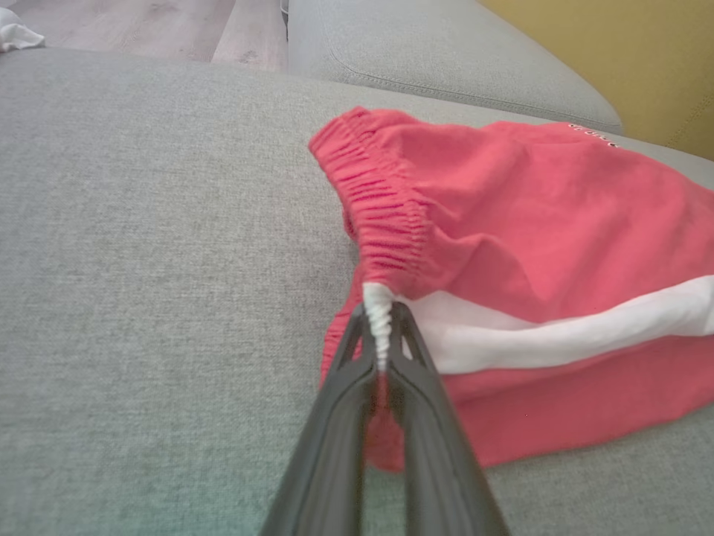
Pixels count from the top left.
> Could you check which is nearer to the camera, the elastic waistband at column 378, row 327 or point column 273, row 275?
Options: point column 273, row 275 | the elastic waistband at column 378, row 327
the elastic waistband at column 378, row 327
> How far does point column 354, row 417 lie from the point of view of this shot?
Options: 5 in | 1 in | 2 in | 3 in
3 in
> Length of the straight line joining the elastic waistband at column 378, row 327 and point column 186, row 382?
Options: 5 in | 13 in | 8 in | 3 in
3 in
> I want to know how far point column 319, row 187 is from the camera.
Options: 17 in | 8 in
8 in
